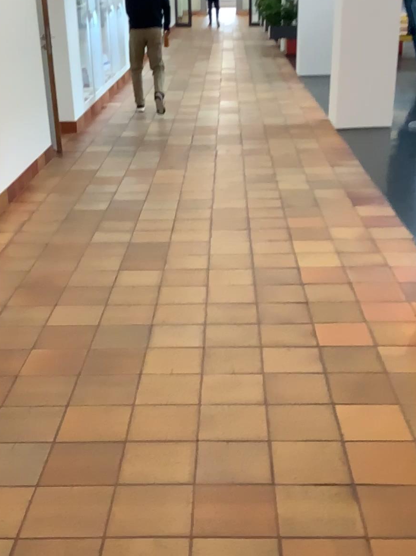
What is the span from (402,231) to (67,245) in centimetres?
209

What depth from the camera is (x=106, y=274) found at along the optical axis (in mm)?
4153

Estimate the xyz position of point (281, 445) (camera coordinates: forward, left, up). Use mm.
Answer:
(2558, -251, -573)

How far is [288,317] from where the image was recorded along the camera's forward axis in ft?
11.7

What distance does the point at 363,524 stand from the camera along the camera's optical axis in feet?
7.12

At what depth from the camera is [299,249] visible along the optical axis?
4.46m

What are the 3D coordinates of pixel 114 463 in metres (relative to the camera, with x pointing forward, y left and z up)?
(2.47, 0.31, -0.61)

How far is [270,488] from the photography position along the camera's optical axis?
2.34 meters

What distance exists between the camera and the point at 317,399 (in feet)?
9.35

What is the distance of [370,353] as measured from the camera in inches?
127

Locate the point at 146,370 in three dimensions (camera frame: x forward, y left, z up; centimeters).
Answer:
(308, 25, -38)

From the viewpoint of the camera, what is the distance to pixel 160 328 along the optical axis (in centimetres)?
348

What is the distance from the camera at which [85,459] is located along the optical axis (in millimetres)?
2496
